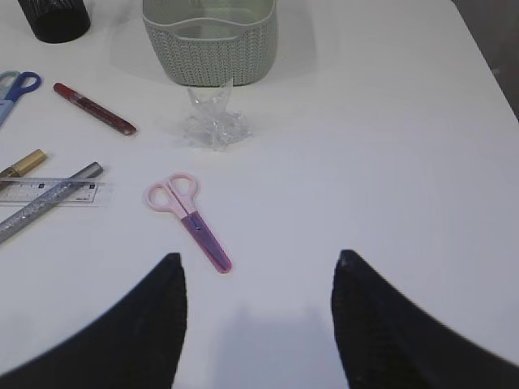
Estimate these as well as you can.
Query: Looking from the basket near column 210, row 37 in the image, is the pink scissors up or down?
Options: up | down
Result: down
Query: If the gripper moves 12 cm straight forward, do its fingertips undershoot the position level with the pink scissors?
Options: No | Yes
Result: Yes
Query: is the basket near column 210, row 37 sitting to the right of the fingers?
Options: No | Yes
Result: No
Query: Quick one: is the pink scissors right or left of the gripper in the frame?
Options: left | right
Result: left
